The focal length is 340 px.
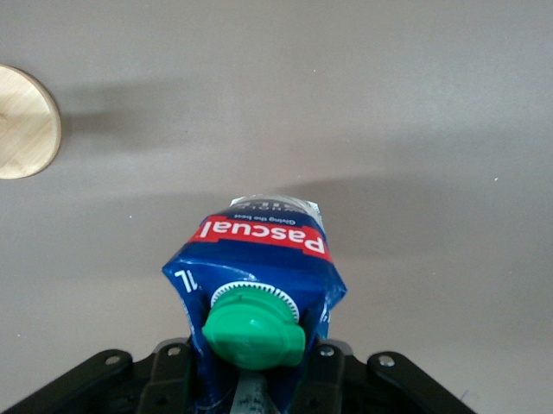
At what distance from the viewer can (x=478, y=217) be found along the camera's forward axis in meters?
0.415

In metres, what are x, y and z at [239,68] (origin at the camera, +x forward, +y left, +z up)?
(0.373, 0.044, 0.159)

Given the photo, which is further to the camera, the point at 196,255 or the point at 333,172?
the point at 333,172

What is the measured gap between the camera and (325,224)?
414mm

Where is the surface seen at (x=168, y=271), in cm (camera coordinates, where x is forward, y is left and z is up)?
(12.0, 4.0, -2.2)

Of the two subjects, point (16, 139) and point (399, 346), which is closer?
point (16, 139)

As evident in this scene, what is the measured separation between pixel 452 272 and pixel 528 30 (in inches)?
11.52

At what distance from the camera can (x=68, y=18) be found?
360 millimetres

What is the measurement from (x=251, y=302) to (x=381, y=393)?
50 millimetres

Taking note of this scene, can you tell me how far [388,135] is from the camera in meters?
0.392

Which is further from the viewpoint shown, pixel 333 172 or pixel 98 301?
pixel 98 301

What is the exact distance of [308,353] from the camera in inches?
4.67

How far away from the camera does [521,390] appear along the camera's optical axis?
474 mm

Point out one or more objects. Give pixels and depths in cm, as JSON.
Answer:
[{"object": "green cap", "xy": [254, 329], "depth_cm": 11.5}]

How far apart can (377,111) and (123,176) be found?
308mm

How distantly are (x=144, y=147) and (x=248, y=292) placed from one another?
0.327 metres

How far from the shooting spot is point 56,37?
364 mm

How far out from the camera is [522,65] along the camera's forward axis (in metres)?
0.377
